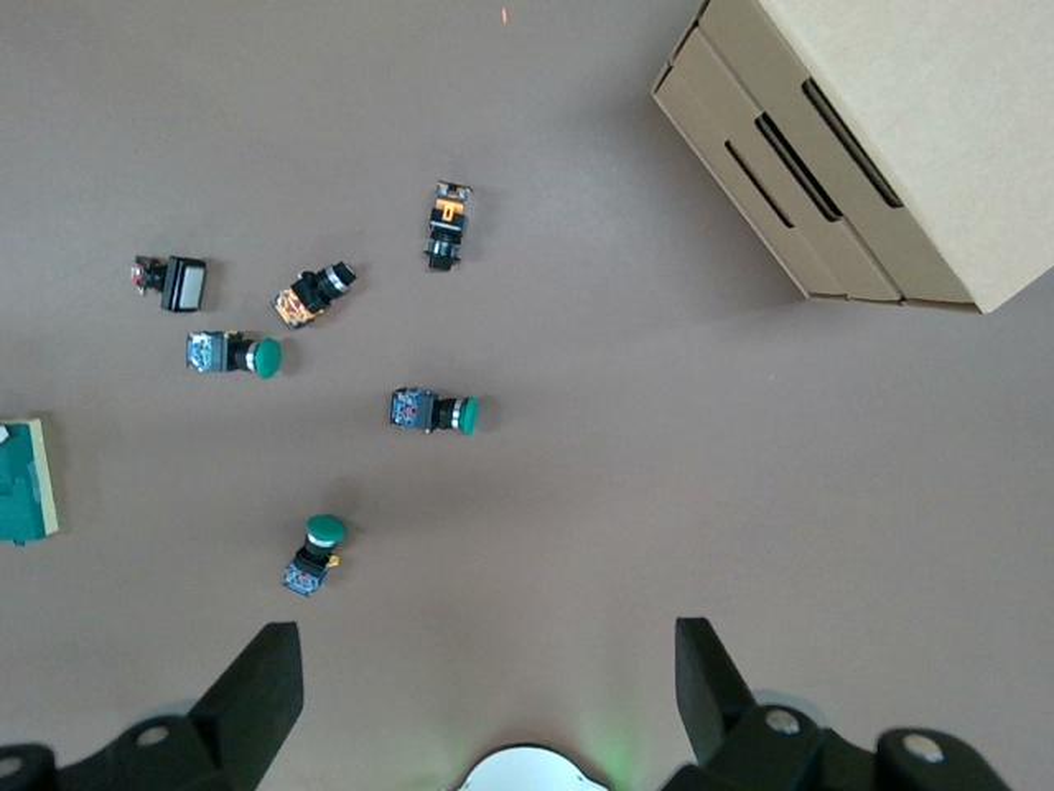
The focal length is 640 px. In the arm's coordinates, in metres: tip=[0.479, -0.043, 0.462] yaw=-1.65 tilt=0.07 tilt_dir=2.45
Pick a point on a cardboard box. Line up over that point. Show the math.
Cardboard box: pixel (868, 132)
Where the gripper would land: (535, 375)
Gap right in the image ≈ 0.188 m
Gap up in the image ≈ 0.166 m
Image right, in the arm's axes = (cos(yaw), sin(yaw)) = (cos(-1.65), sin(-1.65)) = (-0.079, -0.997)
Image up, in the arm's axes = (-sin(yaw), cos(yaw)) = (0.997, -0.079)
Move = gap right × image right + gap up × image up = 0.188 × (-0.079, -0.997) + 0.166 × (0.997, -0.079) = (0.151, -0.201) m
Target = tip + move = (0.479, -0.043) + (0.151, -0.201) = (0.630, -0.244) m
Distance to move = √(0.151² + (-0.201)²) = 0.251 m
Lined up already (within 0.02 m)? 0.251 ≥ 0.02, so no
